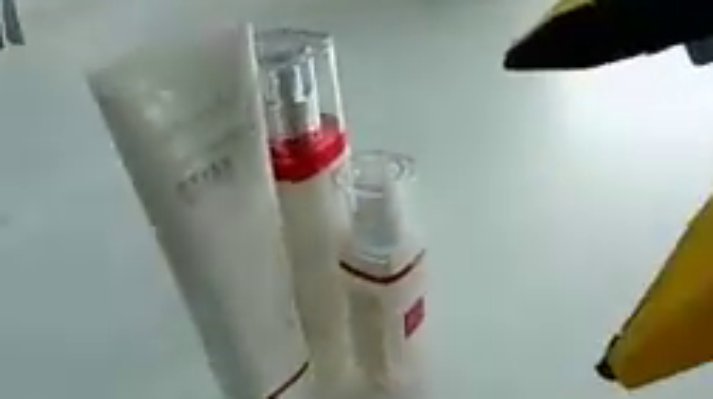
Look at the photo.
Question: In a horizontally flipped copy of this photo, which side of the white tube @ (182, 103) would the small bottle @ (383, 258) be on: left or right?
Answer: Left.

Question: If the robot grabbed at the view's centre and missed the white tube, which way should the next attempt move, left or right?
Answer: Left.

Question: Ranked by vertical place in the image, with rank 1 nearest the top edge, which of the small bottle @ (383, 258) or the white tube has the higher-numbered rank?
Answer: The small bottle.

